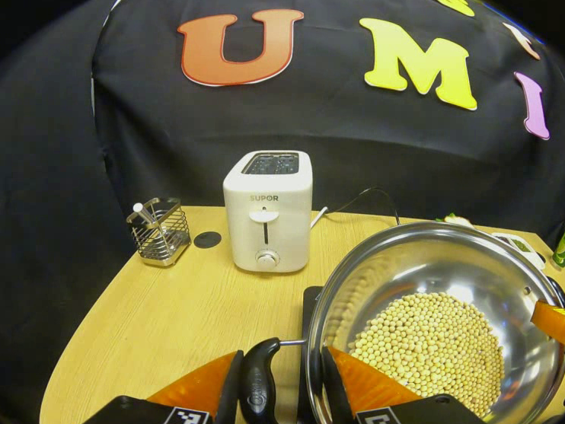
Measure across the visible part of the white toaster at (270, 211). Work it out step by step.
Actual size ≈ 10.6 cm
Endpoints: (226, 211), (311, 211)
Size in the image = 311 − 226 = 85 px
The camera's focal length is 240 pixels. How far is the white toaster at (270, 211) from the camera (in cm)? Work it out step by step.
Distance from the camera = focal length × actual size ÷ size in the image = 240 × 10.6 ÷ 85 = 29.9 cm
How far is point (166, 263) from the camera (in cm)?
34.2
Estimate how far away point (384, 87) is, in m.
0.431
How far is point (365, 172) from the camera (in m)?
0.559
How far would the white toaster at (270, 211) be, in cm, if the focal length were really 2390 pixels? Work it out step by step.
Distance from the camera = focal length × actual size ÷ size in the image = 2390 × 10.6 ÷ 85 = 298.0 cm
